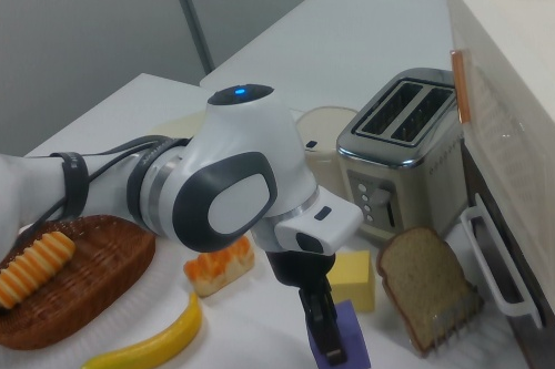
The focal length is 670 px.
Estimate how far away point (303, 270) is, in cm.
73.8
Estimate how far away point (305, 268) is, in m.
0.74
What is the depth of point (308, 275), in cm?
74.2
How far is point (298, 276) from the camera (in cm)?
74.2
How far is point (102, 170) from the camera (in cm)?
67.9
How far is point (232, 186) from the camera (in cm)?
62.9
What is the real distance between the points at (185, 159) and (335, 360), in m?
0.32
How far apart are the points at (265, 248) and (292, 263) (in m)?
0.03
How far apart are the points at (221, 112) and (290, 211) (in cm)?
13.0
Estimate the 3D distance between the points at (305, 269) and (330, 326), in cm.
6.7
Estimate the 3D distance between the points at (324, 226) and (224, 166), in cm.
12.9
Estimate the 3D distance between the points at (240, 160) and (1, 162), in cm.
21.3
